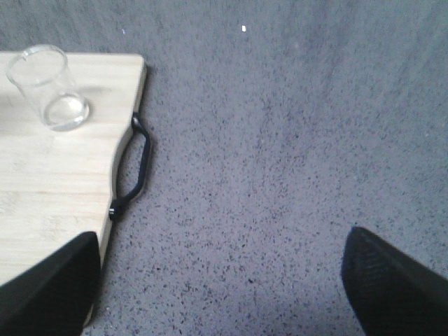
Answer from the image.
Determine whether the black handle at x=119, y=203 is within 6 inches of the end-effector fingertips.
no

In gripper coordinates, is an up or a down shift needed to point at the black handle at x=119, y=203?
down

